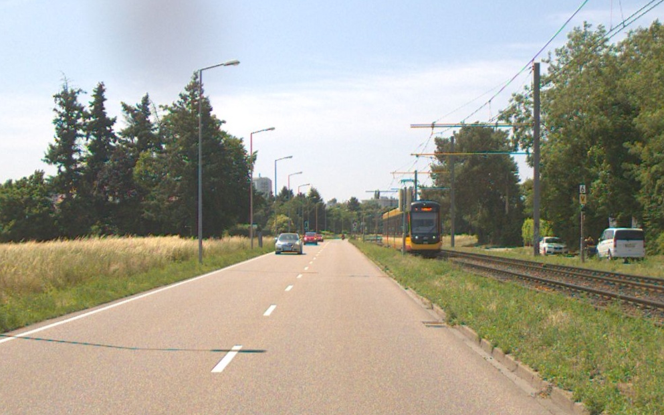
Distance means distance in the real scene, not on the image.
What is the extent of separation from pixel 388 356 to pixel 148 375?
3.49 m

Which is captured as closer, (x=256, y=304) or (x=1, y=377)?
(x=1, y=377)

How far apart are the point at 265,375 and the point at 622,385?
4.58 metres

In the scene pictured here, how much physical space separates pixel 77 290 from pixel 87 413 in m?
16.7

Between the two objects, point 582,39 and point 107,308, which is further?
point 582,39

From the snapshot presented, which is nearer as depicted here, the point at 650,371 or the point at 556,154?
the point at 650,371

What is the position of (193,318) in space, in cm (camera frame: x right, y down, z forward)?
(-257, 196, 2012)

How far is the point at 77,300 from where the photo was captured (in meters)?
23.2

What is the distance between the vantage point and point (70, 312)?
2143 centimetres

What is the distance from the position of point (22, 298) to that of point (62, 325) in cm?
338

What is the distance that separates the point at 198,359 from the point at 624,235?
50.0m

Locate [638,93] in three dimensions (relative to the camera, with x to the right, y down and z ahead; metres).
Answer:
(17.55, -6.23, 61.61)

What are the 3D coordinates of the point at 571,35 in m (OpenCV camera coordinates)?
(17.60, -12.01, 79.22)

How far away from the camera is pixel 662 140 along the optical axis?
59307mm

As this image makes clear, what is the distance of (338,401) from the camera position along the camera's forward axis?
10056 millimetres

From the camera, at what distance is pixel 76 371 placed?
1226cm

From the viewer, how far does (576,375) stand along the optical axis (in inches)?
411

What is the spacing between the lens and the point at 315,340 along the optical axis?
1600 cm

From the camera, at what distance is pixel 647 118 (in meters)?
57.6

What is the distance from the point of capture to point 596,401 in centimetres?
891

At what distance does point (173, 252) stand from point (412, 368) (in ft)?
117

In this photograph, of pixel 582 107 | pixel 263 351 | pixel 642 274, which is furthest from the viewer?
pixel 582 107

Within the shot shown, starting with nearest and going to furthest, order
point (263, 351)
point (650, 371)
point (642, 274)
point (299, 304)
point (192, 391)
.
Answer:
point (650, 371), point (192, 391), point (263, 351), point (299, 304), point (642, 274)
